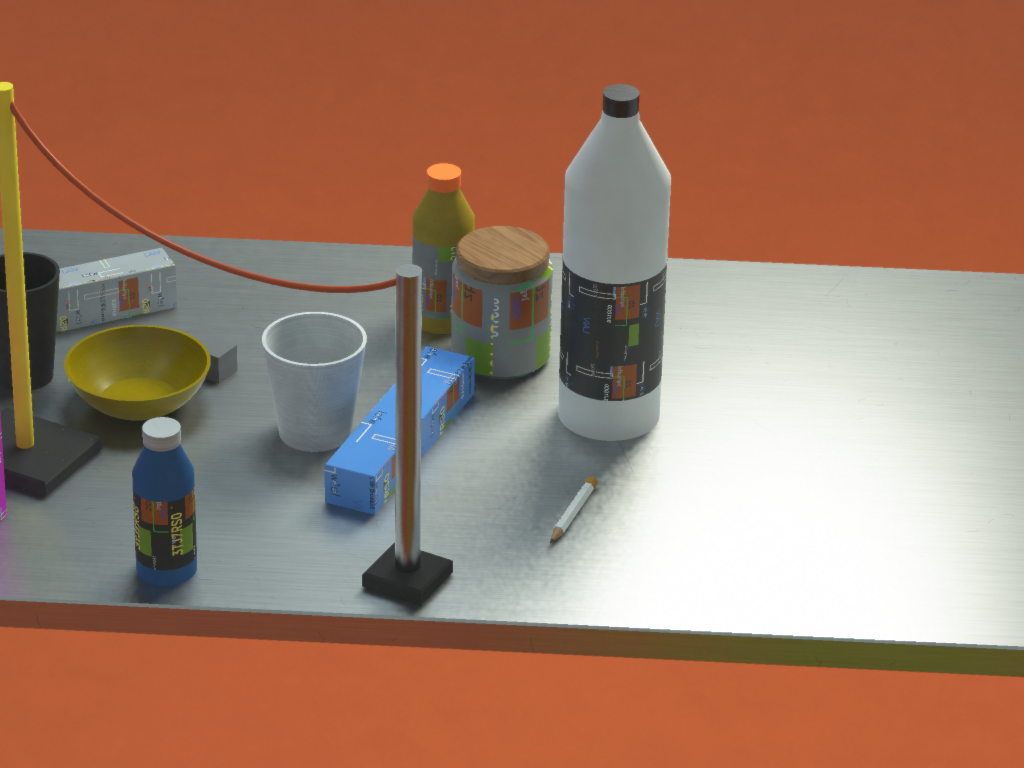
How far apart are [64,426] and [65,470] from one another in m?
0.062

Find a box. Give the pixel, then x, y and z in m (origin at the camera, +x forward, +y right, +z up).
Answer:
(373,439), at (3.059, -0.115, -0.046)

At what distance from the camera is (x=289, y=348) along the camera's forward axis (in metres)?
3.128

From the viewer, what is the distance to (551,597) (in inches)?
115.60

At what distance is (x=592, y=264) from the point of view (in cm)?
305.0

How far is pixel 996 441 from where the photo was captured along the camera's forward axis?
314.6 centimetres

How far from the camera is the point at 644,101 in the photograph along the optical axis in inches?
218.06

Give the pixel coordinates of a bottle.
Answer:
(614, 277)

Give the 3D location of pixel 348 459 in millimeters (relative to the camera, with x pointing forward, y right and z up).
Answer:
(3032, -135, -62)

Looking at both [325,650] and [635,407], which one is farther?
[325,650]

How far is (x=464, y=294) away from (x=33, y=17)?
270.2cm

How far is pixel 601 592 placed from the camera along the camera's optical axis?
9.657ft

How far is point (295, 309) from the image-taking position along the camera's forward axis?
331.2 centimetres

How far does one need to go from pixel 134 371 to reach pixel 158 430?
32.3 centimetres

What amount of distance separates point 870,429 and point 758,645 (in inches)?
12.84

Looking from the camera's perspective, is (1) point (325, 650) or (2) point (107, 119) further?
(2) point (107, 119)

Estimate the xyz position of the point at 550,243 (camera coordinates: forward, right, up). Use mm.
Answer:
(5164, 54, 198)

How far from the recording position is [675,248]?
5159mm
